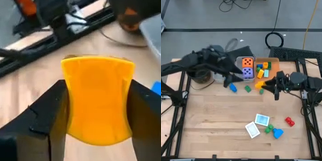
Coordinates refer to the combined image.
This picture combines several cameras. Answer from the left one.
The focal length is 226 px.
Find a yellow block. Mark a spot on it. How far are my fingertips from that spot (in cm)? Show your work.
Where the fingertips would meet: at (94, 88), depth ≈ 10.9 cm
Yellow block: at (97, 99), depth ≈ 9.2 cm
Forward = object depth − fingertip depth = 9.2 − 10.9 = -1.7 cm
Right of the fingertips ≈ 0.0 cm
Down from the fingertips ≈ 0.2 cm
Distance = √(forward² + right² + down²) = √((-1.7)² + 0.0² + 0.2²) = 1.7 cm
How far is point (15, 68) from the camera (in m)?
0.698
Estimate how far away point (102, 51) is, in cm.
59.8
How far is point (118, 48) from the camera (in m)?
0.581
